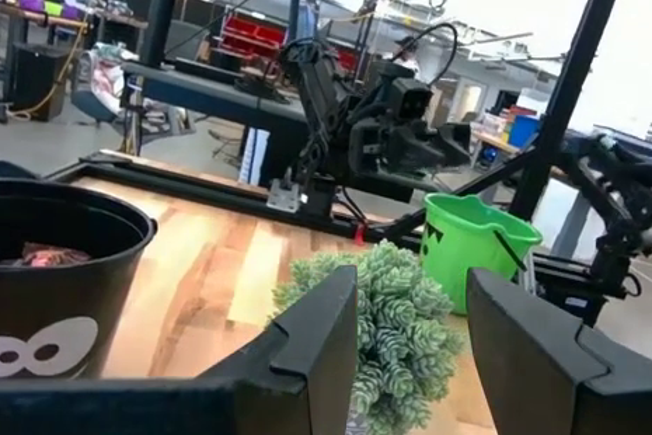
### What's the move from fingertips to the black bucket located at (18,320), per gripper axis? Use centimetres. Positive means right and down and forward.
-20.6, +8.8, +11.4

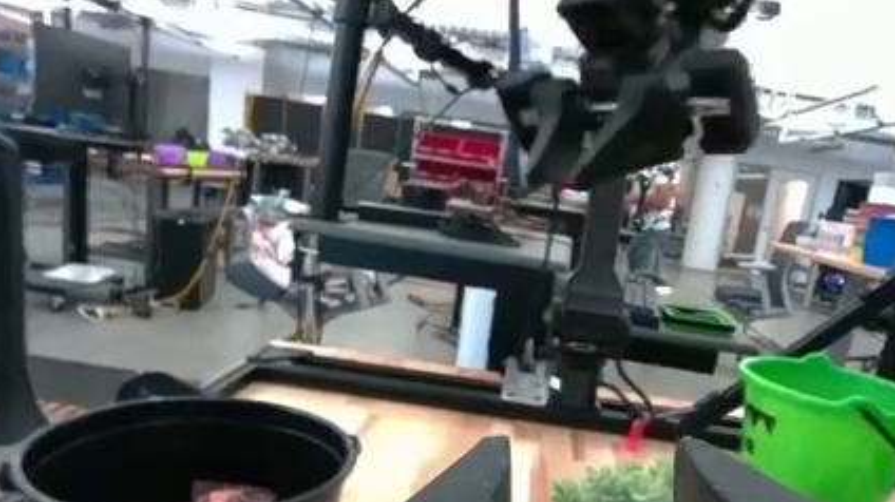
### What's the move from fingertips to the black bucket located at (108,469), per gripper axis? Use centimetres. Use signs: + is right and down and forward.
-23.4, +12.5, +21.5

